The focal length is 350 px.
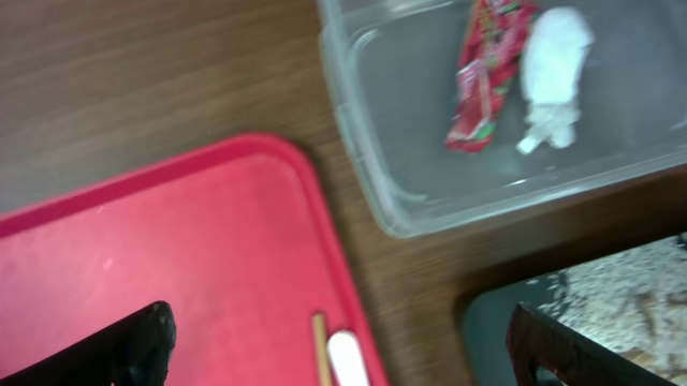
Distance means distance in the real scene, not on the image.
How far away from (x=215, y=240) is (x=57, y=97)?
0.181m

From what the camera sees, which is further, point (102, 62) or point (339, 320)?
point (102, 62)

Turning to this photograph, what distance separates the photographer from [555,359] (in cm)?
7.5

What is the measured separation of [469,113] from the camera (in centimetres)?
26.8

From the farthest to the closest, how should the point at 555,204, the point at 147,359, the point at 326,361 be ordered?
the point at 555,204 → the point at 326,361 → the point at 147,359

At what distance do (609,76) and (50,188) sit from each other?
1.544ft

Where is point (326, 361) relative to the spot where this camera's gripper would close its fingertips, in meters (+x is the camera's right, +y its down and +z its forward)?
(-0.010, 0.093, 0.167)

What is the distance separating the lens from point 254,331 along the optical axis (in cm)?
26.6

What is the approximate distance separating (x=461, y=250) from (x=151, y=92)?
284 mm

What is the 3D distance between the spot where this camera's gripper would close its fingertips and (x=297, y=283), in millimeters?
182

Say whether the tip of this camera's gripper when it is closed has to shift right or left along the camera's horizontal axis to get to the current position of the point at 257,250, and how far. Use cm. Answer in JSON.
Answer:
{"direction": "left", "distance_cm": 6.5}

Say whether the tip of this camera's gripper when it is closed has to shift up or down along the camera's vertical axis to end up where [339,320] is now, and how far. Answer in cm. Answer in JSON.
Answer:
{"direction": "down", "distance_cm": 6.4}

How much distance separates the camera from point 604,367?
0.203ft

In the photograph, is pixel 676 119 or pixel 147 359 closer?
pixel 147 359

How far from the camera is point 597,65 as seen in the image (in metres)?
0.293

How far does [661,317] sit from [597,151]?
0.137m

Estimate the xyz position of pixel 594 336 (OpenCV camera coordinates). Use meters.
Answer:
(0.196, 0.111, 0.266)

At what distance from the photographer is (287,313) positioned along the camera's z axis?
0.268 metres

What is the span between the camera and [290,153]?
269 mm

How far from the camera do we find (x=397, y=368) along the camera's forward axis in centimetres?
26.7

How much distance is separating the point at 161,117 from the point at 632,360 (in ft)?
1.366

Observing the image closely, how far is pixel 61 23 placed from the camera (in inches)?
11.53

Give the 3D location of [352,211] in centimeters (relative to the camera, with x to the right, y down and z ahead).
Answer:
(1.0, 1.6, 28.0)

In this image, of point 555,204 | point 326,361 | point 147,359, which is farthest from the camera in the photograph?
point 555,204

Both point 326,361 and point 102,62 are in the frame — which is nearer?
point 326,361

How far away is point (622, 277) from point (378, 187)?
0.768 feet

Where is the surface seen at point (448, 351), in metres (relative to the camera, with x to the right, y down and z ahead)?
(0.084, 0.124, 0.269)
